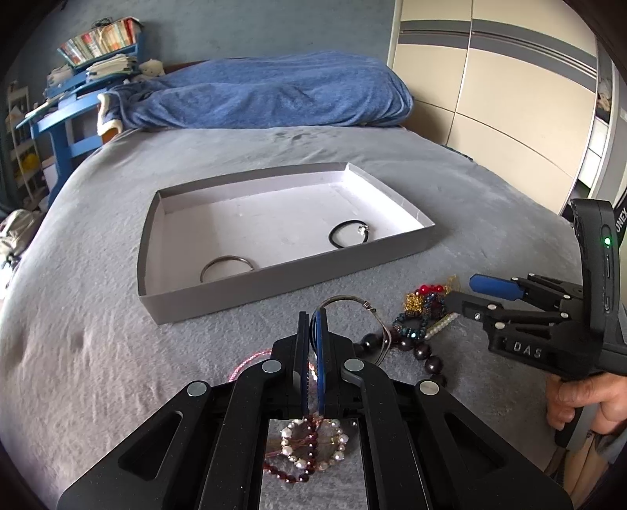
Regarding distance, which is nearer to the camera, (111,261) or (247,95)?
(111,261)

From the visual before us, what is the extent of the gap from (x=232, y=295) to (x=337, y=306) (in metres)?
0.09

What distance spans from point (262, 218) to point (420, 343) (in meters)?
0.22

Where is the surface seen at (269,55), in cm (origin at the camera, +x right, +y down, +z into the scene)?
(-30.6, -141.2, 120.4)

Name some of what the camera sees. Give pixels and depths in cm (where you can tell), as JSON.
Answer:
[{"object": "grey box", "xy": [220, 294], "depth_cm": 16.5}, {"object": "thin silver wire bangle", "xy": [353, 304]}]

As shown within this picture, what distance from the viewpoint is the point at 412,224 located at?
0.897 ft

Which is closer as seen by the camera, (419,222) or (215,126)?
(419,222)

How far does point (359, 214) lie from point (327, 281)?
5.11 inches

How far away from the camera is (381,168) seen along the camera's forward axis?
48.9 cm

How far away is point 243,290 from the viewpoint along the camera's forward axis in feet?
0.57

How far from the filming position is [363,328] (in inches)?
7.11

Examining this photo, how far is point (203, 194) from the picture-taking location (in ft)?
0.95

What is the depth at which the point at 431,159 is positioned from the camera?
641mm

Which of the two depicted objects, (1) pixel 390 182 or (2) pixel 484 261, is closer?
(2) pixel 484 261

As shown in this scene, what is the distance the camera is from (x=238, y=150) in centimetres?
49.3

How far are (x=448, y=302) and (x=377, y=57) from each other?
2.19m

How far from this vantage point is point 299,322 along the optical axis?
0.11 meters

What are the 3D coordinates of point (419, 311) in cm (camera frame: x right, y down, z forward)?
(9.1, 4.4, 18.9)
